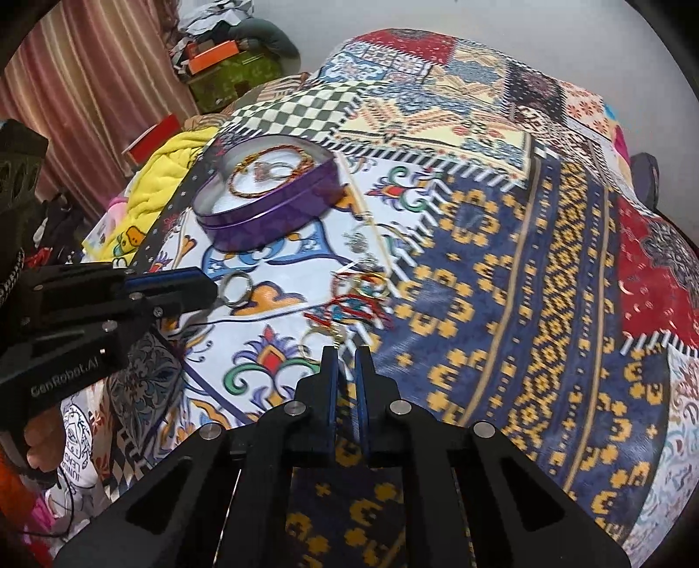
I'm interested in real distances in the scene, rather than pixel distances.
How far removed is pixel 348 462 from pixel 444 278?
0.105 metres

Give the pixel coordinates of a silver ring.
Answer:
(239, 275)

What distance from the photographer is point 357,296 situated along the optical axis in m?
0.142

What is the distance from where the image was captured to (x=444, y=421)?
0.102 m

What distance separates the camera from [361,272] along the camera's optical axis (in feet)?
0.491

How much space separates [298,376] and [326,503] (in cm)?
6.2

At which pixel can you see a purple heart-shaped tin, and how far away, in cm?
[271,219], 15.5 cm

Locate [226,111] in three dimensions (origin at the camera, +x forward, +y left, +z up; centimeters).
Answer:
(88.6, 48.4, 75.1)

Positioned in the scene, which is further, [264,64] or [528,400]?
[264,64]

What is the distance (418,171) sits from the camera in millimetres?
181

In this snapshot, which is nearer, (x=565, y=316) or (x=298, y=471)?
(x=298, y=471)

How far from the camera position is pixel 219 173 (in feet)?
0.574

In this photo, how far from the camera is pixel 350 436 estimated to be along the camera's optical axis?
10.3 centimetres

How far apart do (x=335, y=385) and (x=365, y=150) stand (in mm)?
189

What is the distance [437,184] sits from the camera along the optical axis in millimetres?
172

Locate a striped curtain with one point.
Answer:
[88, 88]

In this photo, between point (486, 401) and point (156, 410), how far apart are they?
0.171 meters

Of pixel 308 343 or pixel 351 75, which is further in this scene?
pixel 351 75

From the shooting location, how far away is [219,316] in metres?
0.139

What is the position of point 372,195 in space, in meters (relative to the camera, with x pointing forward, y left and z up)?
(0.177, -0.022, 0.064)

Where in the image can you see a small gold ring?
[306,339]
